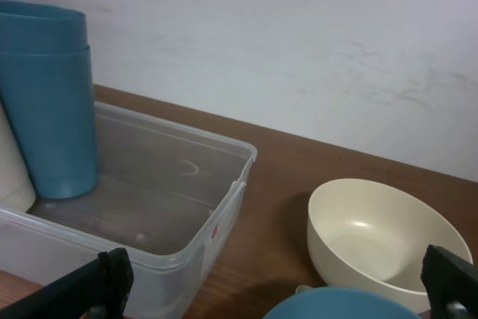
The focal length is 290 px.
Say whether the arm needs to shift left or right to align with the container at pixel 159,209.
left

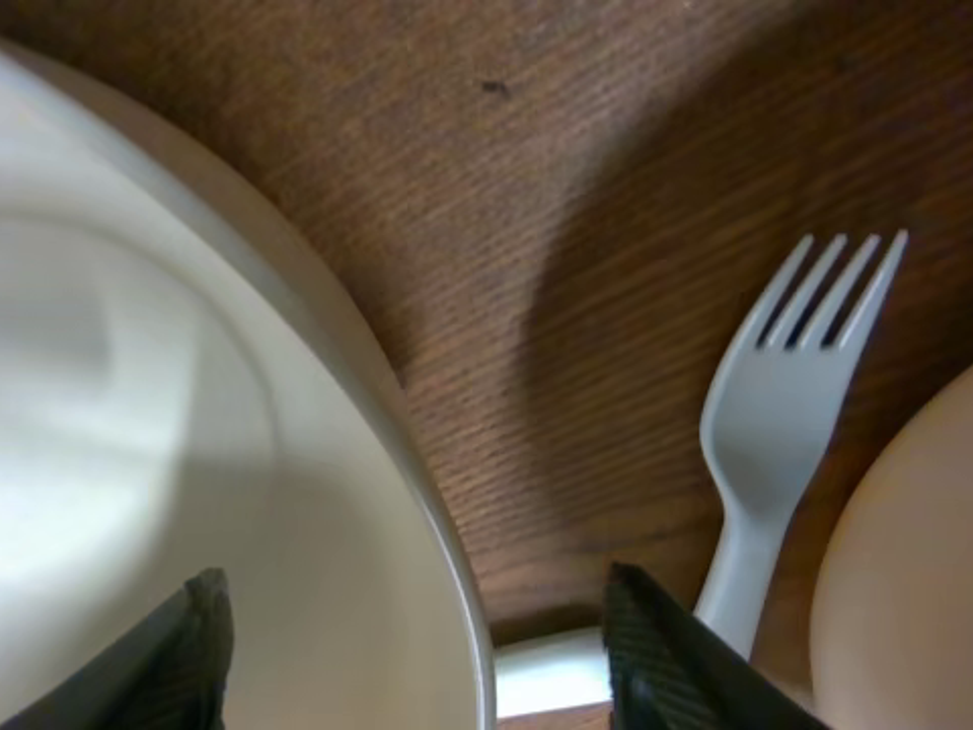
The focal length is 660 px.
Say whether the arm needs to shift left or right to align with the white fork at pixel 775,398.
right

